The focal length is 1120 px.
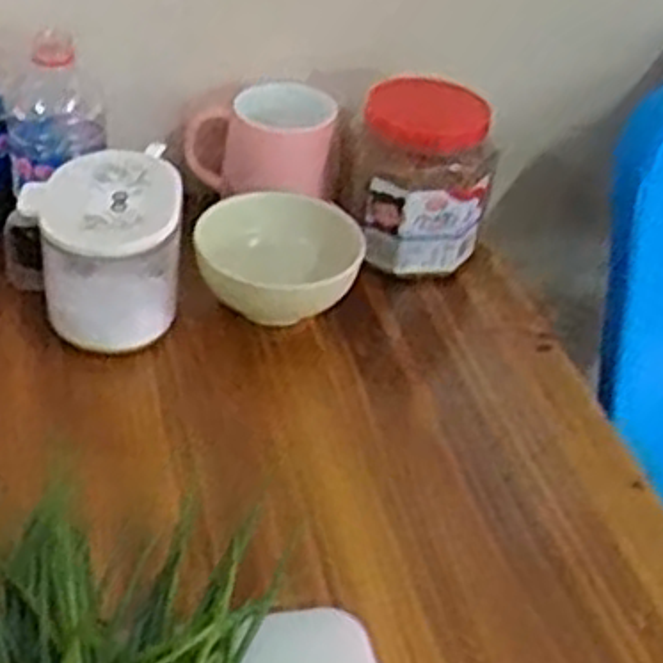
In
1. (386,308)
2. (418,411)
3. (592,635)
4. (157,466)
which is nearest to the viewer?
(592,635)

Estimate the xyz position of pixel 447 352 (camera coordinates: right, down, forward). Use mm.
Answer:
(81, 16, 805)

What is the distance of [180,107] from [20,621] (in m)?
0.518

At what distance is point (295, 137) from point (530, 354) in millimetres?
243

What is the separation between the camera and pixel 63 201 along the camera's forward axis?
2.403ft

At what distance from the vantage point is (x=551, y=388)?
782 mm

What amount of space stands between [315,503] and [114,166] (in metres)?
0.276

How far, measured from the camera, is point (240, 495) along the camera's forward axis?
0.664m

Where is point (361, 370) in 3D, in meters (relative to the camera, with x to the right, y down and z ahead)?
(0.020, 0.027, 0.774)

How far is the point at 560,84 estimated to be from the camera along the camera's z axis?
3.607 feet

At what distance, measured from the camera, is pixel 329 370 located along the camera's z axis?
762 mm

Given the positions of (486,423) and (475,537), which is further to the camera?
(486,423)

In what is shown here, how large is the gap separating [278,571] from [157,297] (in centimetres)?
21.7

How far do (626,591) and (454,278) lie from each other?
12.28 inches

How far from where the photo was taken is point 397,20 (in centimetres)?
107.8

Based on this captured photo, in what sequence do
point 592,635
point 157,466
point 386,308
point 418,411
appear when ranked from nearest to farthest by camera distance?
point 592,635 → point 157,466 → point 418,411 → point 386,308

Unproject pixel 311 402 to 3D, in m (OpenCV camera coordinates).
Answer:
(-0.013, 0.048, 0.747)

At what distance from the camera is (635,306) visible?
1131mm

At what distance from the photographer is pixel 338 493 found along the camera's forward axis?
2.217 ft

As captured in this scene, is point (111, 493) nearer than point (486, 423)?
Yes

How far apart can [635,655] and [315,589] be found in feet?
0.573

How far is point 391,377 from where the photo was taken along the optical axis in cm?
77.5

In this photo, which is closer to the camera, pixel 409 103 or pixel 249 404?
pixel 249 404
